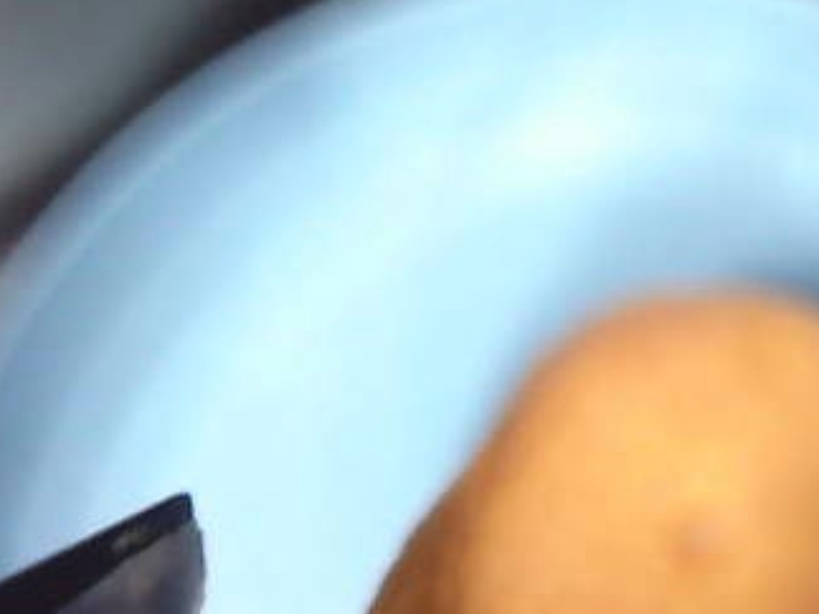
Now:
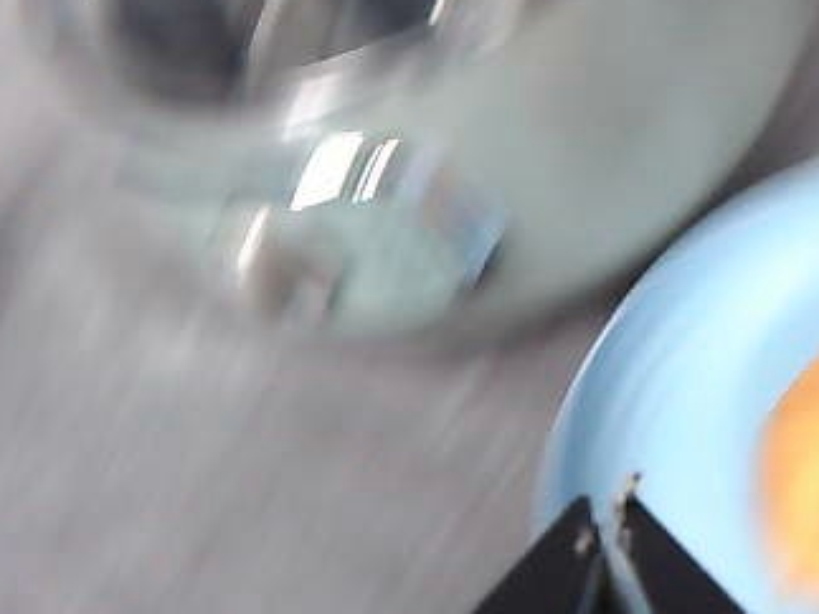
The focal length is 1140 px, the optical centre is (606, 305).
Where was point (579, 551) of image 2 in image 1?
on the gripper
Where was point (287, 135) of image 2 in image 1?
out of view
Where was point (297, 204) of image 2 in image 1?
out of view
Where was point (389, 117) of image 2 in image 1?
out of view
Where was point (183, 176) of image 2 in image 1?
out of view
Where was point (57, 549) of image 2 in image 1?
out of view
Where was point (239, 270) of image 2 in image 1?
out of view
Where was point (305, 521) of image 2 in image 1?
out of view
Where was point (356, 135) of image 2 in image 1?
out of view
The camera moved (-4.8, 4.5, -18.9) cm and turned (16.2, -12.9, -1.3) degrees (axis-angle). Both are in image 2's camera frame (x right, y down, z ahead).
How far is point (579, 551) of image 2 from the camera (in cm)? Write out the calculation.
Same point in image 1: it moves with the camera, so can't triangulate
Estimated depth: about 11.3 cm
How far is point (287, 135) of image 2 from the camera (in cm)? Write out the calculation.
Same point in image 1: out of view, so can't triangulate
Estimated depth: about 31.0 cm
